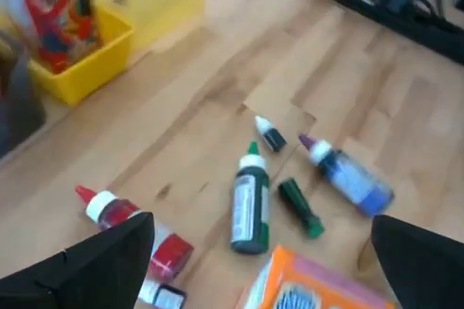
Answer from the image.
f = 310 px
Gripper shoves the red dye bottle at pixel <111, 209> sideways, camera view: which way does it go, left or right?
left
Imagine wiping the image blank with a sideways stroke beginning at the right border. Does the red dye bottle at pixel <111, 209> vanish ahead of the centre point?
no
